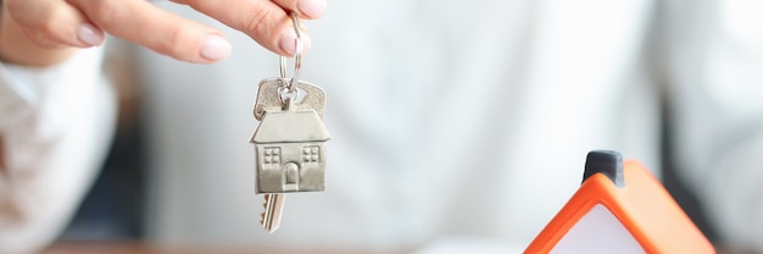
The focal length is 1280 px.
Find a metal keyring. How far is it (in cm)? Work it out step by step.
Location: (295, 56)
Opposite edges: (289, 92), (295, 12)
Size in pixels = sqrt((295 - 289)^2 + (92 - 12)^2) = 80 px
Physical size ≈ 2.8 cm
Distance from the camera = focal length * physical size / size in pixels = 1280 * 2.8 / 80 = 44.8 cm
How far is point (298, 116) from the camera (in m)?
0.447
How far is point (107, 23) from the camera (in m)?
0.500
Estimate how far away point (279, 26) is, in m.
0.466
